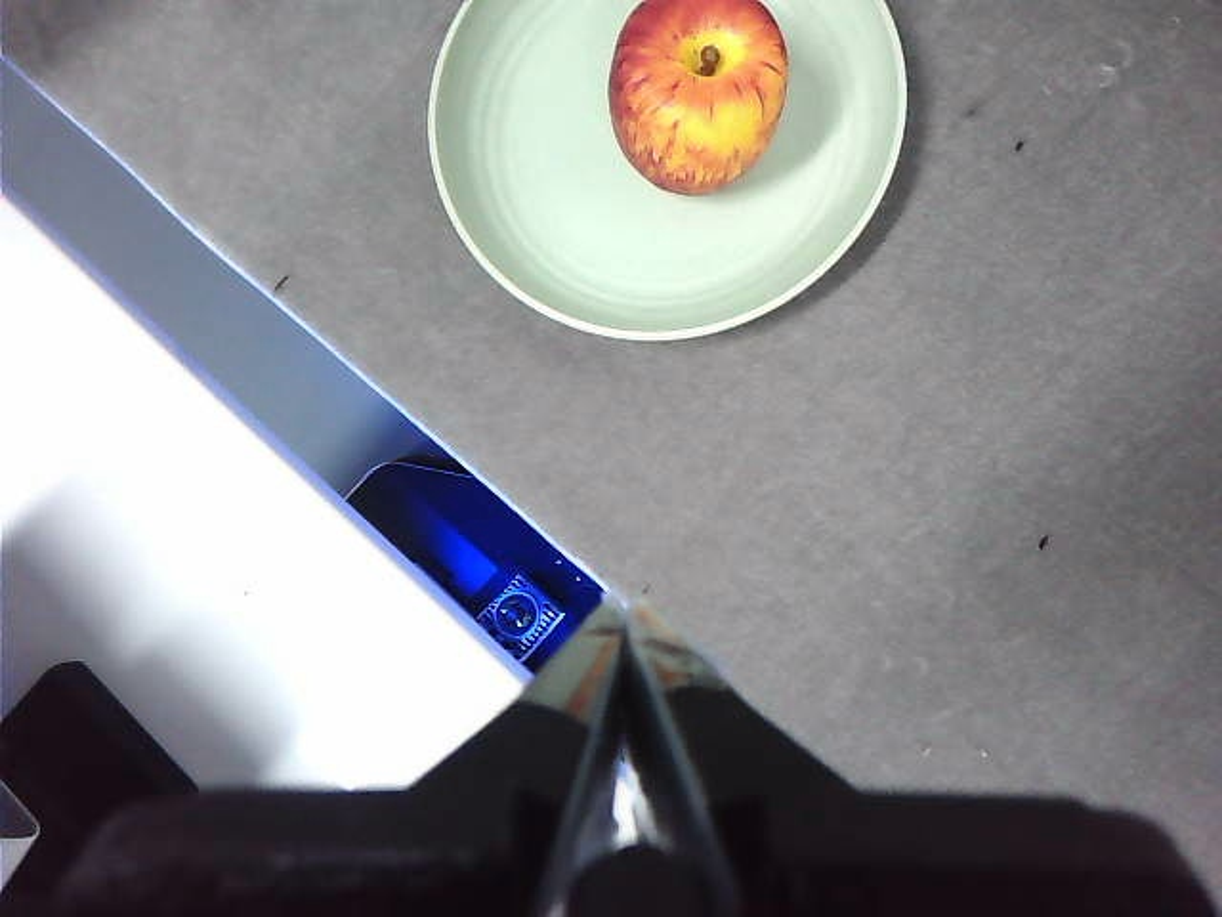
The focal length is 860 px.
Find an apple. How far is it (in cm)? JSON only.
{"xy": [697, 65], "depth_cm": 31.9}
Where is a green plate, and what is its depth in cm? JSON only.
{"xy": [613, 256], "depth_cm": 38.1}
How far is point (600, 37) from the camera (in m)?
0.394
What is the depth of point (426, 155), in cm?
40.1
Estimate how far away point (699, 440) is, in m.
0.369
